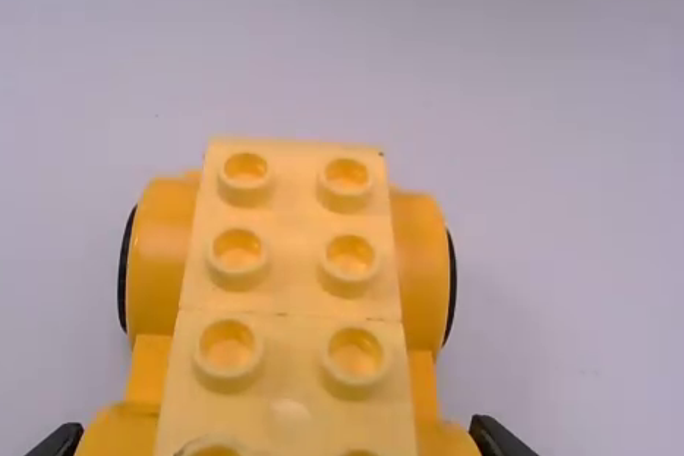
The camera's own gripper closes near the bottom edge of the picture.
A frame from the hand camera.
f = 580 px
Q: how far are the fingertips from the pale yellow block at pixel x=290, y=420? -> ~1.0 inches
